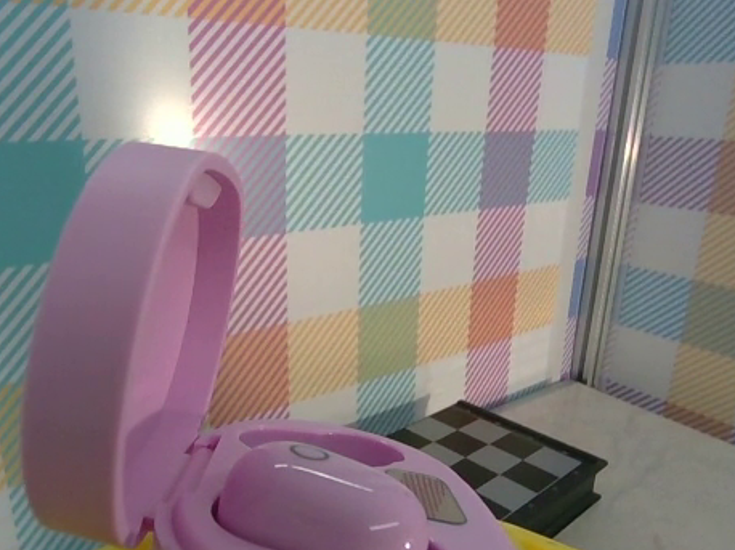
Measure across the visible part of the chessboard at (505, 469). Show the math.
Real size ~ 19.1 cm
Edges: (407, 428), (589, 505)
Apparent size = sqrt((589 - 407)**2 + (505 - 428)**2) = 198 px
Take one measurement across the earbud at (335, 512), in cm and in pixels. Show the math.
Real size ~ 2.1 cm
Edges: (228, 474), (427, 546)
Apparent size = sqrt((427 - 228)**2 + (546 - 474)**2) = 212 px
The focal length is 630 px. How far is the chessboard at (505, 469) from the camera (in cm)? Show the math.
Distance = focal length * real size / apparent size = 630 * 19.1 / 198 = 60.8 cm
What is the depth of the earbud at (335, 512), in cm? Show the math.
Distance = focal length * real size / apparent size = 630 * 2.1 / 212 = 6.2 cm
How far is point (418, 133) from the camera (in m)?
0.65
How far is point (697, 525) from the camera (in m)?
0.59
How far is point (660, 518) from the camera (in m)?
0.60
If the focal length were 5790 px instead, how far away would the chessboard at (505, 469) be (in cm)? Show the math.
Distance = focal length * real size / apparent size = 5790 * 19.1 / 198 = 558.5 cm
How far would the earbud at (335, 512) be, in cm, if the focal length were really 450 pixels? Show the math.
Distance = focal length * real size / apparent size = 450 * 2.1 / 212 = 4.5 cm
